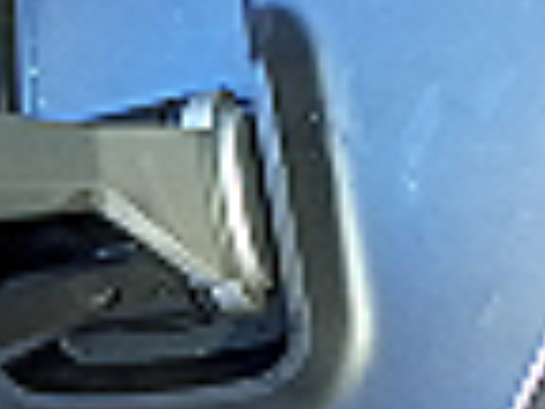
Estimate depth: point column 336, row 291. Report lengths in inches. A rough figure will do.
~16 inches
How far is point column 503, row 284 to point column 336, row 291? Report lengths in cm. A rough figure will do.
~9 centimetres
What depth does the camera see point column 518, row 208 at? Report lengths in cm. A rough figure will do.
~38 centimetres
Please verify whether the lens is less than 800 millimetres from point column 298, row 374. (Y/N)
Y
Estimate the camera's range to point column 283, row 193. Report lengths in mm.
~387 millimetres
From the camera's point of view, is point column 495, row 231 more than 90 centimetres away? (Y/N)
N
